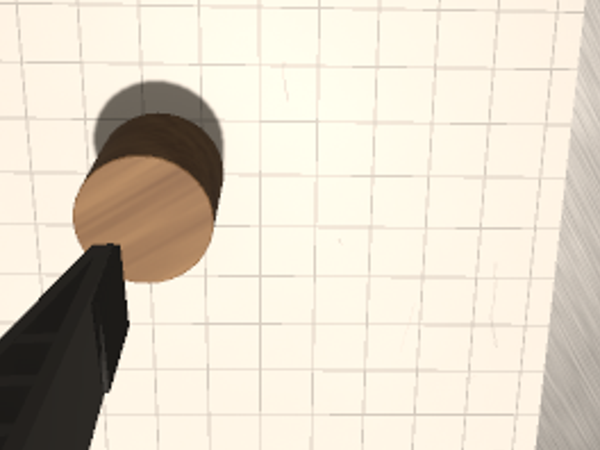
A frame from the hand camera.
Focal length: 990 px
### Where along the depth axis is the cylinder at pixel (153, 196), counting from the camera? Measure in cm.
26.6

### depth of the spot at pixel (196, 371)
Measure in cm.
33.1

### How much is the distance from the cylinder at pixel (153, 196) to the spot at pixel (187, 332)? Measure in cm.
7.3

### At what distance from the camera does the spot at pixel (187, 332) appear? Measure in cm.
32.5

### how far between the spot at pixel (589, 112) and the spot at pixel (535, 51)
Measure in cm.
2.7

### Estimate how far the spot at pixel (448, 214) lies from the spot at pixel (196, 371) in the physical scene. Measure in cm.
9.8

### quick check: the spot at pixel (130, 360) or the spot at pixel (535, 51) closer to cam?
spot at pixel (535, 51)

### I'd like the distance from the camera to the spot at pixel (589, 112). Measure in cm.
29.5

